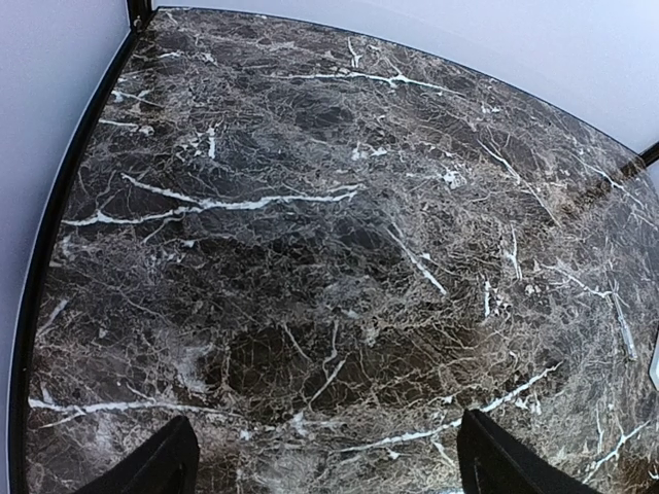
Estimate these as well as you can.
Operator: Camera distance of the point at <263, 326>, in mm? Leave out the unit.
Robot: 276
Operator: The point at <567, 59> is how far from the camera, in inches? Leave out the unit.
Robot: 18.4
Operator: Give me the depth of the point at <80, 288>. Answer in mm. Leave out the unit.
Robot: 247
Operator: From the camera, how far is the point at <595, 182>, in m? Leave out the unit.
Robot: 0.490
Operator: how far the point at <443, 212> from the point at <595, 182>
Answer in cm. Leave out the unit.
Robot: 38.8
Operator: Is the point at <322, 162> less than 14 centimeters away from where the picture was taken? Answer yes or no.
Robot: No
